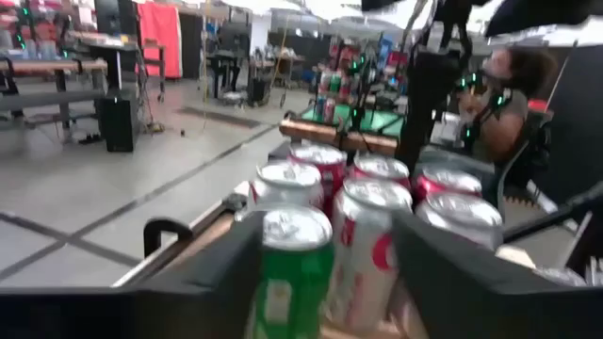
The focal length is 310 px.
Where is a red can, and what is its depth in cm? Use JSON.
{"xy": [373, 166], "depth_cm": 30.4}
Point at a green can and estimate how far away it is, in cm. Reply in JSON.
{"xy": [298, 231], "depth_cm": 17.2}
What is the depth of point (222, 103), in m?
5.69
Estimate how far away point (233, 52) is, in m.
5.46
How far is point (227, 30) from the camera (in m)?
5.33
